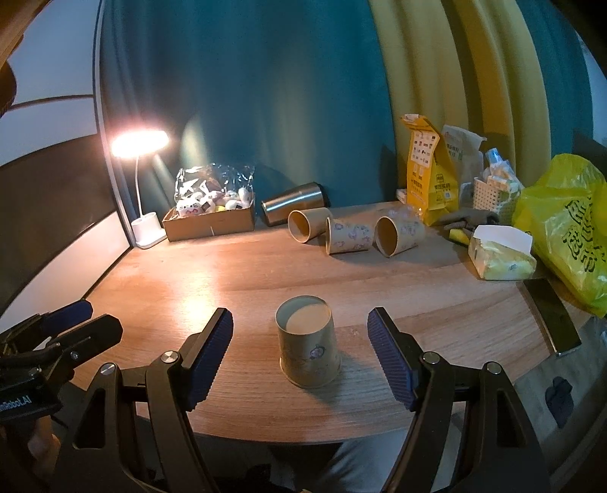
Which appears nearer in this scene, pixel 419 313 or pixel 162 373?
pixel 162 373

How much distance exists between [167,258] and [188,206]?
0.14 meters

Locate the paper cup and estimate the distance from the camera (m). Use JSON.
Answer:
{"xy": [308, 347], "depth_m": 0.199}

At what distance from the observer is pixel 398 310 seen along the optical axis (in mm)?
305

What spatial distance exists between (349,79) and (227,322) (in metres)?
0.67

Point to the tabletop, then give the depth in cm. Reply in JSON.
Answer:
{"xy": [243, 280], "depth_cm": 41.5}

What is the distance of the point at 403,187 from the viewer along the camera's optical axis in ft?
2.23

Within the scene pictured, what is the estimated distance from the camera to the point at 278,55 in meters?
0.47

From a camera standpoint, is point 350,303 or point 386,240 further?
point 386,240

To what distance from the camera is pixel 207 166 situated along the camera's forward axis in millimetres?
583

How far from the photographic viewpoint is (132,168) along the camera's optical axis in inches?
22.96

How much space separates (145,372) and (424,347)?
0.29m

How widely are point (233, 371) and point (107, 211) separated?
1.952 feet

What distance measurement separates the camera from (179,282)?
42.6cm

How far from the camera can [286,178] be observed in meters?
0.68

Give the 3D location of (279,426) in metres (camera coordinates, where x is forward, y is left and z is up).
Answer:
(0.186, 0.021, -0.177)

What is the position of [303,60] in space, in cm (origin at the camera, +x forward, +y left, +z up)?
(47.9, -0.9, 51.0)

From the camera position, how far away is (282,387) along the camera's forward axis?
228 millimetres

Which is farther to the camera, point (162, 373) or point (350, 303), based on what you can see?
point (350, 303)
